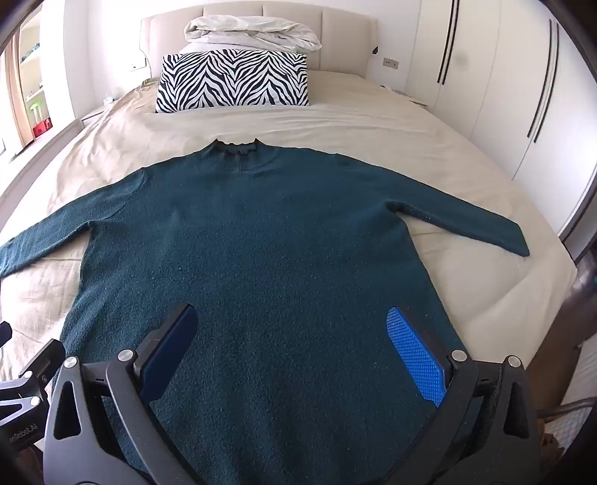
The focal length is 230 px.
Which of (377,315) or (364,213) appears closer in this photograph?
(377,315)

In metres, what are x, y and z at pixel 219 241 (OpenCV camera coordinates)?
(-0.104, 0.000, 0.311)

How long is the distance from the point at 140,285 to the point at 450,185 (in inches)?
26.14

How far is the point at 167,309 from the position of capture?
23.5cm

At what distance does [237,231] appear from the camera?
325 mm

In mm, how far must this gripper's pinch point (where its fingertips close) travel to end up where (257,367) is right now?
124

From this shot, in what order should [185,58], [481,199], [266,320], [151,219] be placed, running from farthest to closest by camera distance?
[185,58]
[481,199]
[151,219]
[266,320]

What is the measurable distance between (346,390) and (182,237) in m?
0.291

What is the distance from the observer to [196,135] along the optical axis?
21.45 inches

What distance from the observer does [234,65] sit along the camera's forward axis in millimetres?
692

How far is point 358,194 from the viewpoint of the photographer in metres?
0.398

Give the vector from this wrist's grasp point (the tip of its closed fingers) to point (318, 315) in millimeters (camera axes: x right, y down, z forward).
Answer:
(25, 46, 121)

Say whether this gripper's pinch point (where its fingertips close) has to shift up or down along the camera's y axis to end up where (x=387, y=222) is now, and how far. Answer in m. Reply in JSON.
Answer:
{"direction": "up", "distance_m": 0.067}

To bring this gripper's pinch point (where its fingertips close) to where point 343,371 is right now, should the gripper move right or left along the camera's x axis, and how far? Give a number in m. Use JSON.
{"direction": "right", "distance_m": 0.049}

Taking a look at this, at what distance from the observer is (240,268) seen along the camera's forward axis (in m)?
0.285

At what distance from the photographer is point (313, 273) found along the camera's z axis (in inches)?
11.26

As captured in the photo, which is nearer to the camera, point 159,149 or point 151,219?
point 151,219

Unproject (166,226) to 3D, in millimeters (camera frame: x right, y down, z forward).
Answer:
(-201, -23, 324)

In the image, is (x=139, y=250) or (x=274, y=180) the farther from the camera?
(x=274, y=180)

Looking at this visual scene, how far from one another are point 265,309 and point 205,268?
0.318 ft

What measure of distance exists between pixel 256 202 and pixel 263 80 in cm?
66.9

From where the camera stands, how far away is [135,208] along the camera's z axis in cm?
34.5

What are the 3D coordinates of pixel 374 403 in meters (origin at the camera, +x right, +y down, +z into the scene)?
(0.081, 0.163, 0.180)

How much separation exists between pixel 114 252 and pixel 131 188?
174 mm

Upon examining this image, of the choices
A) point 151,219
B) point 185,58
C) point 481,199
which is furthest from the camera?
point 185,58

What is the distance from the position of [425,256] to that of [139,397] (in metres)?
0.377

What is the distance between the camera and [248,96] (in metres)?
0.753
